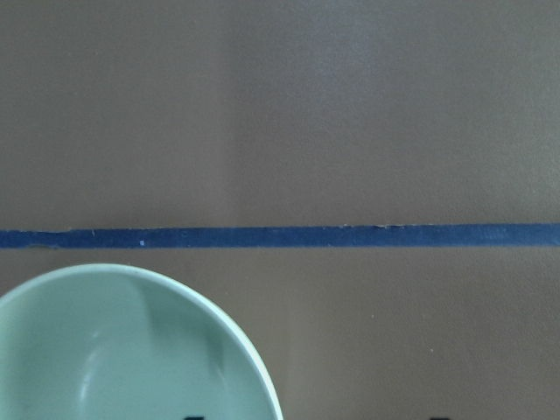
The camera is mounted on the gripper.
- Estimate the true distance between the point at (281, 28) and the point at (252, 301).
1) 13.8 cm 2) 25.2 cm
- 1
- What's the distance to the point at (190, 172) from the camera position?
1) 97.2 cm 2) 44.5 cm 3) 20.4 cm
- 3
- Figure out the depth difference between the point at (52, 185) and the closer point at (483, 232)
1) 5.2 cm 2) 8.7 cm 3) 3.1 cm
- 3
